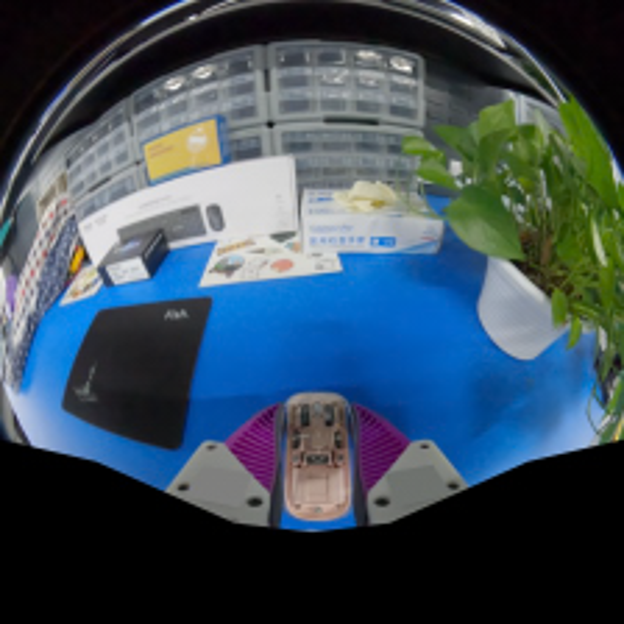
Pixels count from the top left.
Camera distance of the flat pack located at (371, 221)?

Somewhere near 331 millimeters.

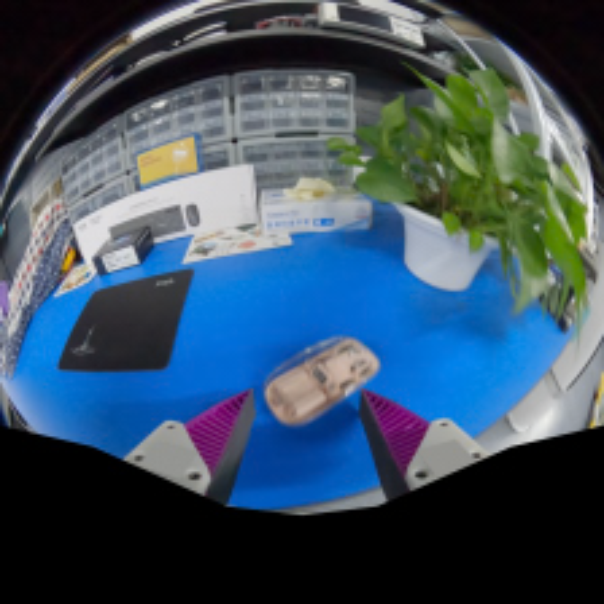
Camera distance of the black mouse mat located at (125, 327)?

Somewhere near 270 millimeters.

